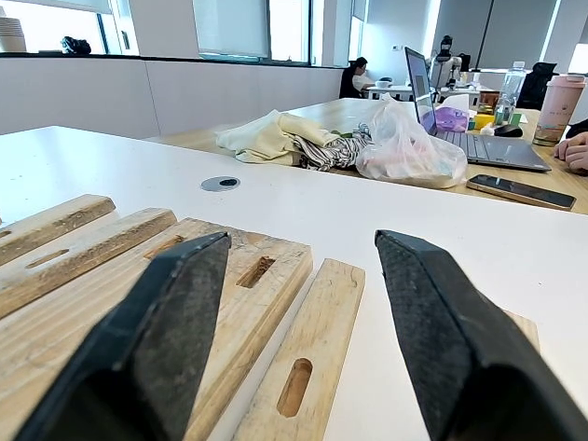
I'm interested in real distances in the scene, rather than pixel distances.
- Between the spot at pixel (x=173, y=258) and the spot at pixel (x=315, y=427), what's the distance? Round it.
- 10 centimetres
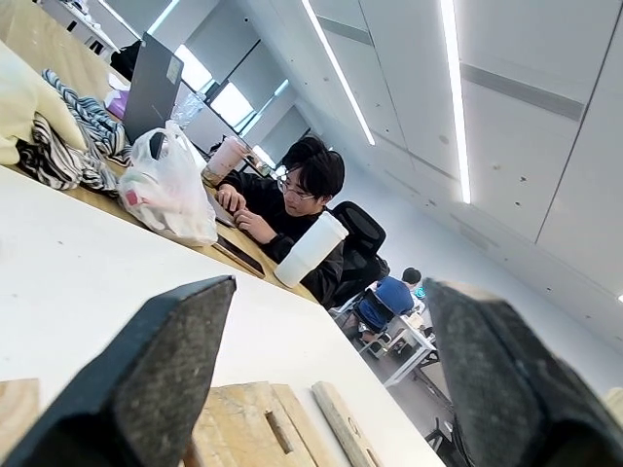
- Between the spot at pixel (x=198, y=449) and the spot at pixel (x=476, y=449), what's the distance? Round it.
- 18 centimetres
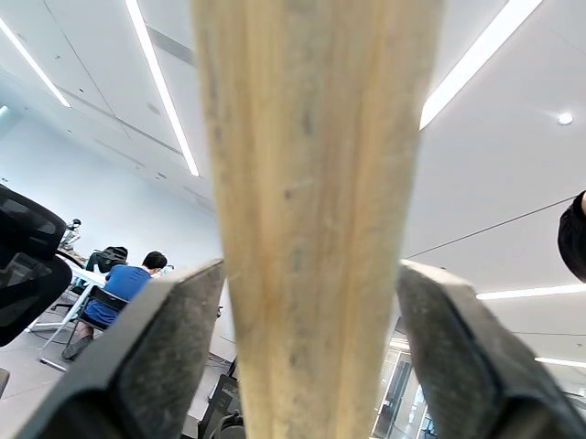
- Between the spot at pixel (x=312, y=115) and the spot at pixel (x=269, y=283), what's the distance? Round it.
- 4 centimetres
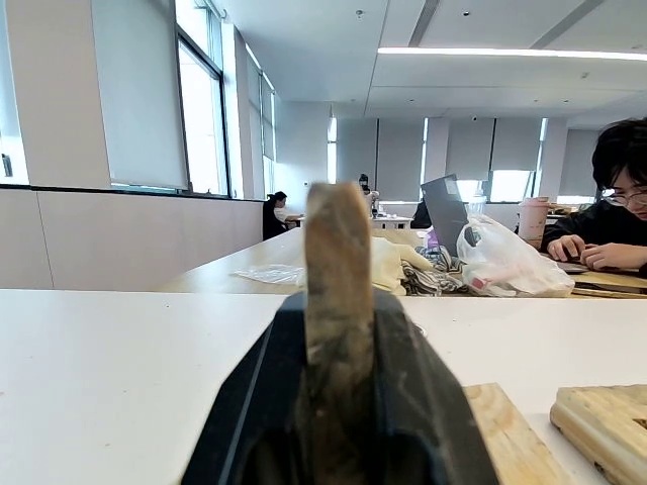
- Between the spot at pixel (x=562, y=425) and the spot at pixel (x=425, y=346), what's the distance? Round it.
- 14 centimetres
